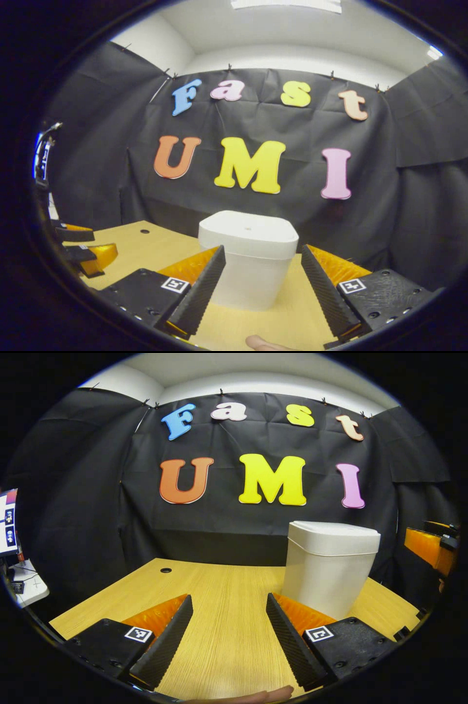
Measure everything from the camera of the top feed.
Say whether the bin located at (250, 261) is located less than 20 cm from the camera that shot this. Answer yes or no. no
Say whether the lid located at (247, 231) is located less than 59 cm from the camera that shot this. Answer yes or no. yes
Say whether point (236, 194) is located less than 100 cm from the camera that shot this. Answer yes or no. yes
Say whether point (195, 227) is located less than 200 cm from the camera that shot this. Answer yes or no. yes
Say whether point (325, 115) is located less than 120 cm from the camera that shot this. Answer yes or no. yes
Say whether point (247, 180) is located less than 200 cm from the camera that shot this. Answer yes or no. yes
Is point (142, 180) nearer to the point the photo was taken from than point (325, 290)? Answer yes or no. no
